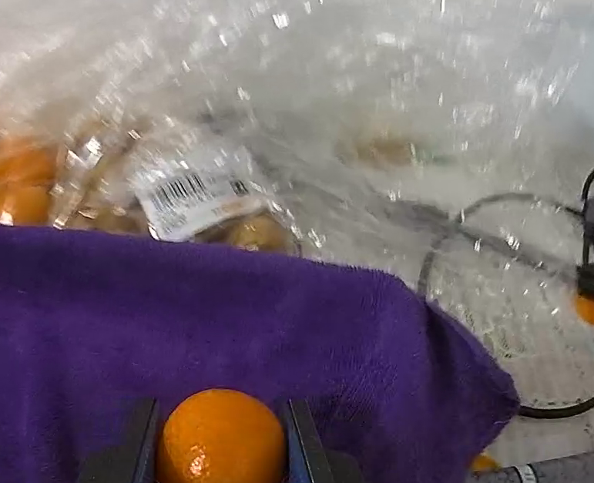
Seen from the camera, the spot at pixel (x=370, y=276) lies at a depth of sixteen centimetres.
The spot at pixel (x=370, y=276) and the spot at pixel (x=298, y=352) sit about four centimetres from each other.
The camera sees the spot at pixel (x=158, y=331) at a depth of eighteen centimetres.
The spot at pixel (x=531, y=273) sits twenty-one centimetres from the camera.
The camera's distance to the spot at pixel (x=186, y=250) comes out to seventeen centimetres.
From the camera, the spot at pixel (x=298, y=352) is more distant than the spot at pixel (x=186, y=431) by seven centimetres.
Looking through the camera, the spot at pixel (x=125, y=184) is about twenty centimetres away.
